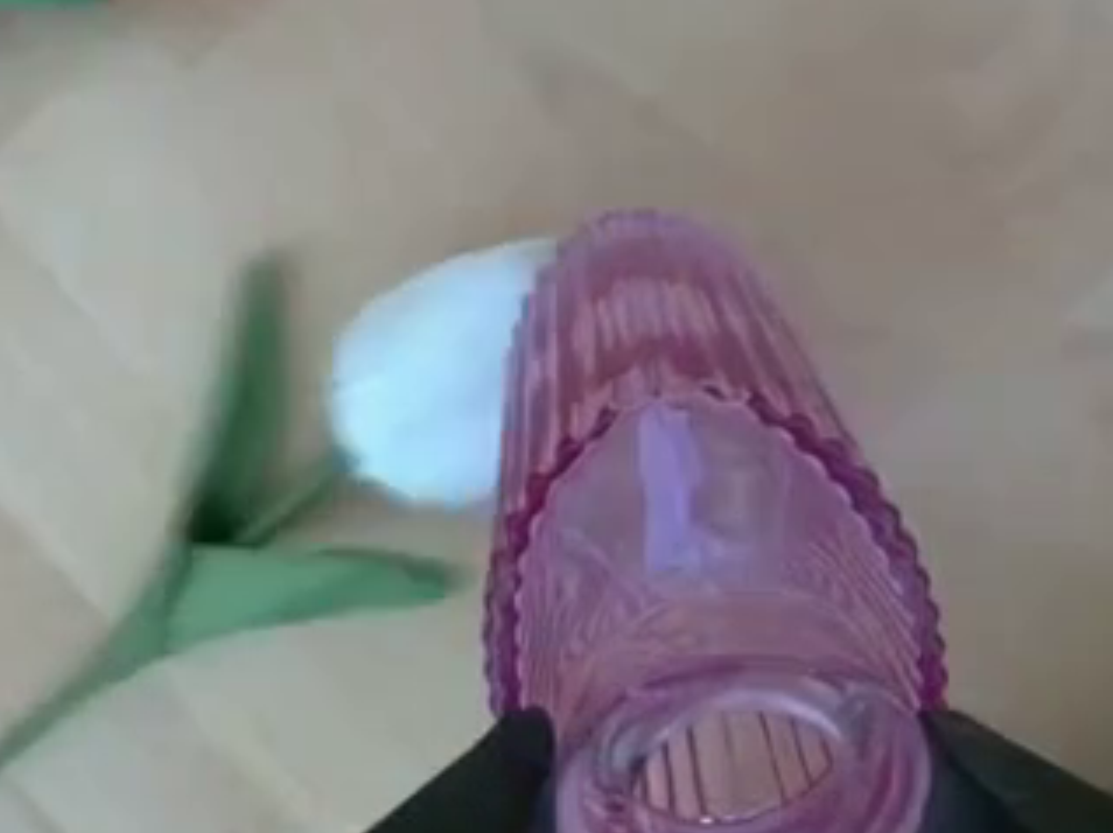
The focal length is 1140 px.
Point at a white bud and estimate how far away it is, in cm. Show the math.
Location: (425, 369)
Edges: (394, 497), (454, 255)
Apparent size = √((454 − 394)² + (497 − 255)²) = 249 px
Actual size ≈ 3.8 cm
Depth = focal length × actual size / apparent size = 1140 × 3.8 / 249 = 17.4 cm
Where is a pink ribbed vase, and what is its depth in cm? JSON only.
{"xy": [698, 593], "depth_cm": 10.0}
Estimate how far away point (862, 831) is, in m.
0.098
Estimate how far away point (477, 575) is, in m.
0.215
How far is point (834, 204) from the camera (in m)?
0.171
